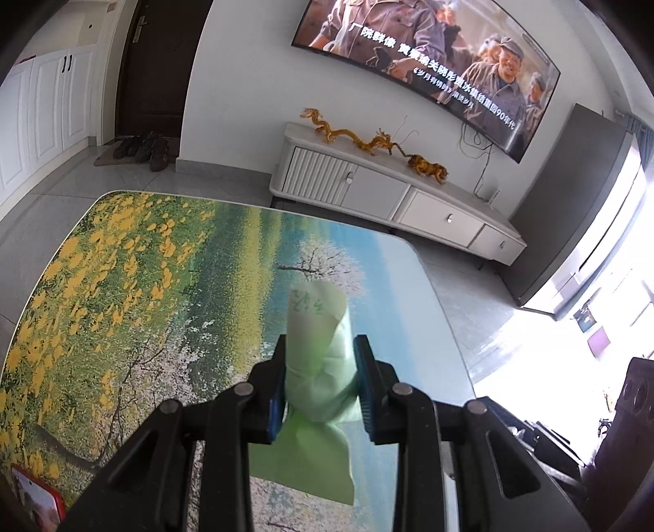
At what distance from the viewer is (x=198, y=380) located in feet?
0.61

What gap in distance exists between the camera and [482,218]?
127.2 centimetres

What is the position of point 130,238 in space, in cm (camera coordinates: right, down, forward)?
(-25.5, -4.9, 25.6)

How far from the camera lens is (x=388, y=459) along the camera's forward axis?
18.4 centimetres

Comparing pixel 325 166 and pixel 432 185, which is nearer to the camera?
pixel 325 166

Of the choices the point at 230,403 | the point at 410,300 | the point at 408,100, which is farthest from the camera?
the point at 408,100

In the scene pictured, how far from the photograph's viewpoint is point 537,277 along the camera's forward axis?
1350 millimetres

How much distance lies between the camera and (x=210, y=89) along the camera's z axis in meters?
0.92

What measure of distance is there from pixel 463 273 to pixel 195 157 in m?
1.81

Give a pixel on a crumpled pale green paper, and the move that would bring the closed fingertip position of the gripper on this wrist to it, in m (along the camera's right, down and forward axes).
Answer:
[317, 360], offset (-0.002, -0.008, -0.056)

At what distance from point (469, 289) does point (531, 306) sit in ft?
2.59

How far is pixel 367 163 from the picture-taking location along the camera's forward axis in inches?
40.24

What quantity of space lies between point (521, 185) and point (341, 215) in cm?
149.1

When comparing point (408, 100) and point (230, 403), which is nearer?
point (230, 403)

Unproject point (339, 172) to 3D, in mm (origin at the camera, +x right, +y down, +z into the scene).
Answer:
(68, -456, 1047)

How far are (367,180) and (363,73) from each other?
1.871 ft

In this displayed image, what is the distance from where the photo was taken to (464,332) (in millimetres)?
1076

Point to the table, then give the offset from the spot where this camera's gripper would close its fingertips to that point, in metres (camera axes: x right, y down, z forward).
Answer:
(123, 266), offset (-0.237, -0.045, 0.097)

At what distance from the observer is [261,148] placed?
119.3 cm
